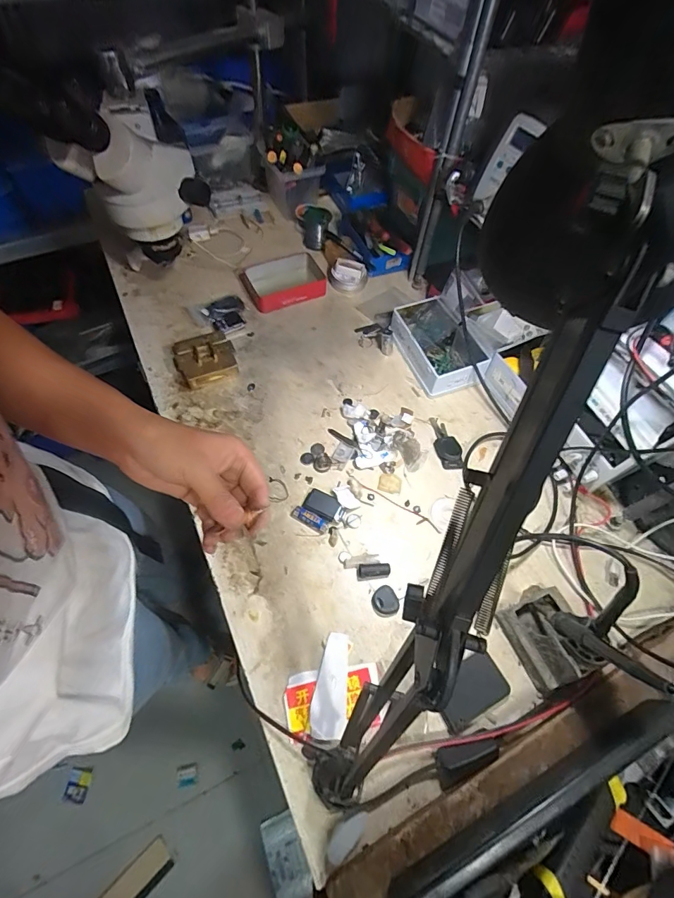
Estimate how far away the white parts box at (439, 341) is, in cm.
67.2
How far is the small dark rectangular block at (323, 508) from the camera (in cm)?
54.5
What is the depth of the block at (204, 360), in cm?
64.6
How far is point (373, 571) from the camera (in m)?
0.504
